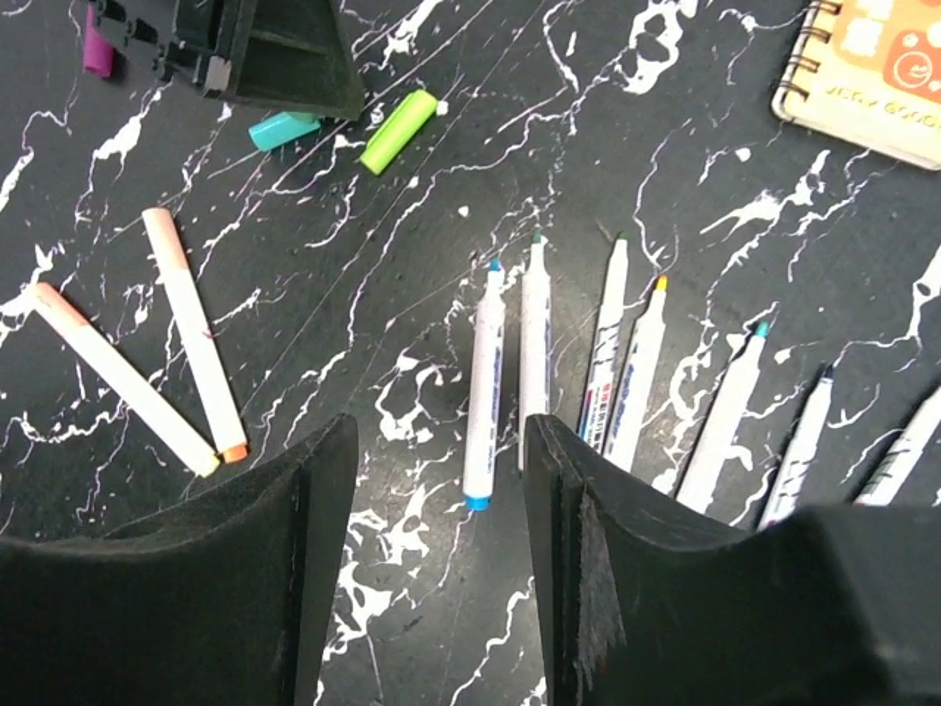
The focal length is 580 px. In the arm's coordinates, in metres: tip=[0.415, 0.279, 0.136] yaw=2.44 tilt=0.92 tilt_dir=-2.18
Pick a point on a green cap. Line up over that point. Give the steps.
Green cap: pixel (419, 106)
Where the gripper would land: (475, 405)
Gap right in the image: about -0.023 m
Gap up in the image: about 0.131 m
Image right, in the arm's axes = (cos(yaw), sin(yaw)) = (cos(2.44), sin(2.44)) = (-0.764, 0.645)
Image up, in the arm's axes = (-sin(yaw), cos(yaw)) = (-0.645, -0.764)
Move = gap right * image right + gap up * image up = -0.023 * (-0.764, 0.645) + 0.131 * (-0.645, -0.764) = (-0.067, -0.115) m
New position = tip + move = (0.415, 0.279) + (-0.067, -0.115) = (0.348, 0.164) m
Distance to move = sqrt((-0.067)^2 + (-0.115)^2) = 0.133 m
Lined up already (within 0.02 m)? 0.133 >= 0.02, so no
